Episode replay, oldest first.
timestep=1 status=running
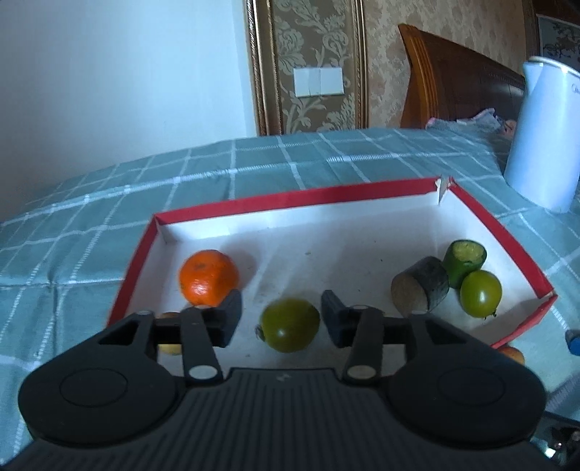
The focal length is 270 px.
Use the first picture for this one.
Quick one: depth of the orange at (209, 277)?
17.3 cm.
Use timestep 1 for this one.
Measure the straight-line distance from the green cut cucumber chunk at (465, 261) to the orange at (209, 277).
18.3 cm.
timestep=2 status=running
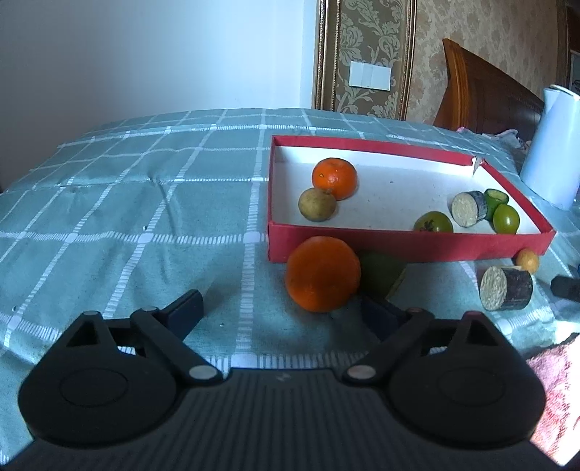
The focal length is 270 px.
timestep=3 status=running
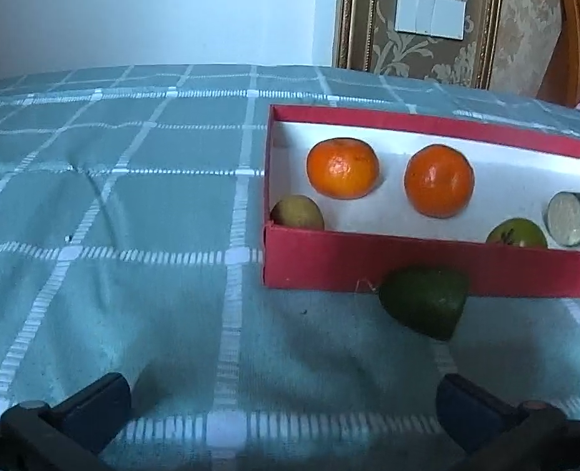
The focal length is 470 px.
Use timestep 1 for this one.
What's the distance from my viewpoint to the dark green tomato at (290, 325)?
12.5 cm.
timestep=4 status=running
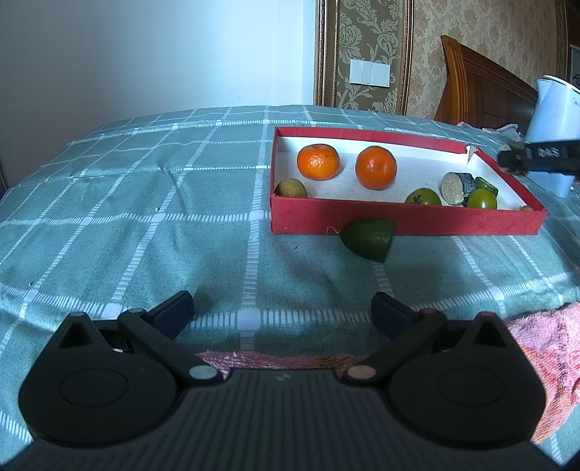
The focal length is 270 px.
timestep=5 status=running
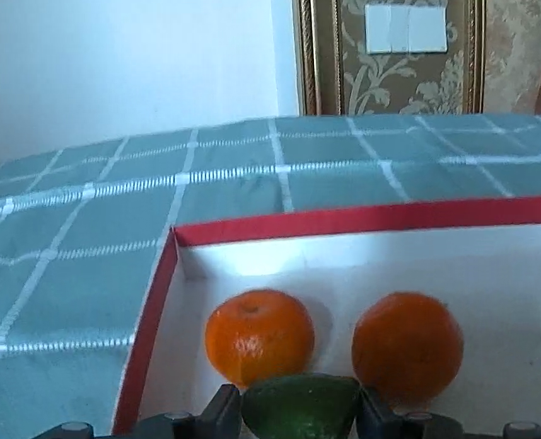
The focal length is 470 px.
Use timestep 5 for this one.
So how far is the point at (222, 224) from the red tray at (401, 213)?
10.1 cm.
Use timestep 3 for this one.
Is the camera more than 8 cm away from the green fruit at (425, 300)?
Yep.
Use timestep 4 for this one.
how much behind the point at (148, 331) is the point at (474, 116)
85.3 cm.
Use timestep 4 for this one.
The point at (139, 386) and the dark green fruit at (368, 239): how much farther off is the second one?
12.2 cm.
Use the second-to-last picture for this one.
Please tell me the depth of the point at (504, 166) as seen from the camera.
19.1 cm.
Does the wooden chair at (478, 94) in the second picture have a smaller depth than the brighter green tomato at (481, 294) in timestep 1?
Nope.
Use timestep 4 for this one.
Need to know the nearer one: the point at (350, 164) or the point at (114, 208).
The point at (114, 208).
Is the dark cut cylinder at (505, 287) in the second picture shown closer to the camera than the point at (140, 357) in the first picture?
Nope.
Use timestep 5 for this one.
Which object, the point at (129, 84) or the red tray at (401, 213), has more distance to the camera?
The point at (129, 84).
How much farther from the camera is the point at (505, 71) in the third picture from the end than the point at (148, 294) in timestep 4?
89.2 cm.
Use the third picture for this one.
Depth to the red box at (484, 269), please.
20.5 cm.
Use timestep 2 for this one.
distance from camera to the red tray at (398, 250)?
17.9 cm.
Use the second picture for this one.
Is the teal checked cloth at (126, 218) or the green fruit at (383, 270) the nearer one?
The green fruit.
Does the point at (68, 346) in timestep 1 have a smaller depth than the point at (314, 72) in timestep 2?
Yep.
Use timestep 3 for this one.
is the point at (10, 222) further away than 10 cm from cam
Yep.
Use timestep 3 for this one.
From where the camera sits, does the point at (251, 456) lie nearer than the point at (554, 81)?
Yep.
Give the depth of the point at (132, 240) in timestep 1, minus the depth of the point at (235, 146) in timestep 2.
-10.8 cm.
